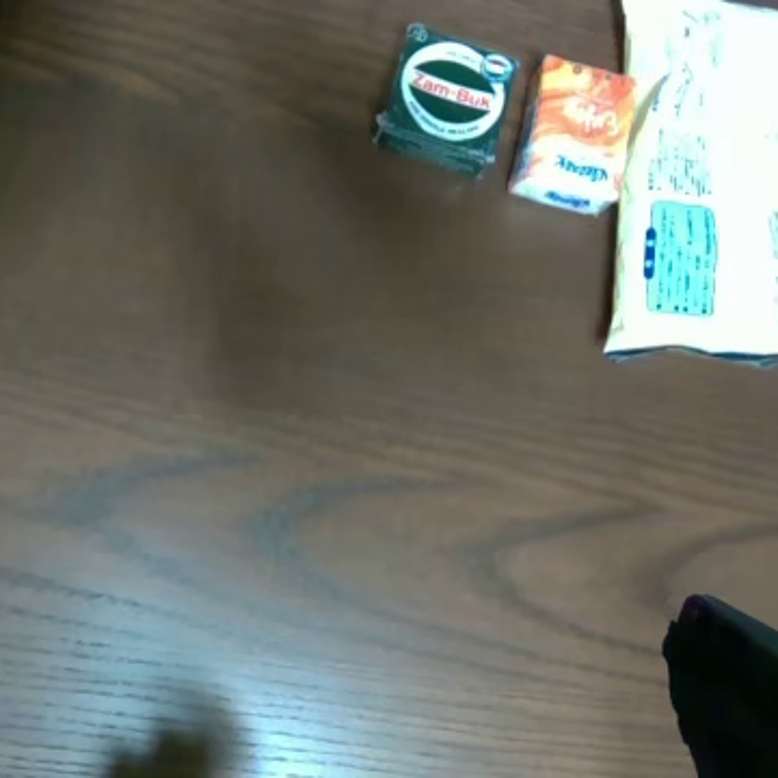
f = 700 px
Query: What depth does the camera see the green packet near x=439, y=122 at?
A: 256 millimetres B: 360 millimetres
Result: B: 360 millimetres
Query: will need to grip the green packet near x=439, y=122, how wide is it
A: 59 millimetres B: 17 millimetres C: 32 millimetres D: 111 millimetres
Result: A: 59 millimetres
